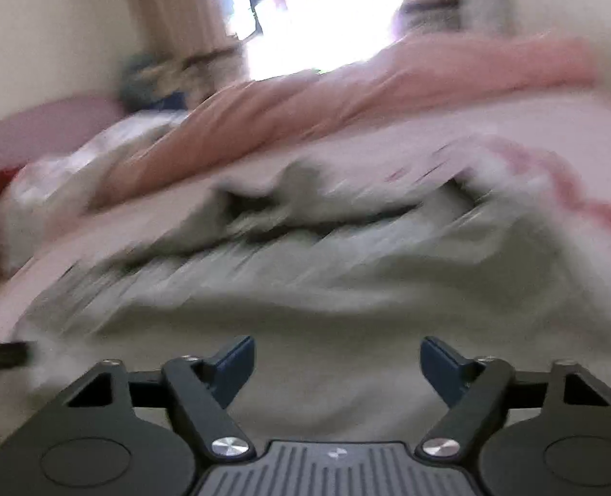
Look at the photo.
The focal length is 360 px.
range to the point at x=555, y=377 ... 2.8 in
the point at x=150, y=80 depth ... 94.8 in
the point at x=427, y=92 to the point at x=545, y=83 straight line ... 13.4 in
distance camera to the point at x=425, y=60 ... 32.1 in
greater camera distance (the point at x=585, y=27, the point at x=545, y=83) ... the point at x=585, y=27
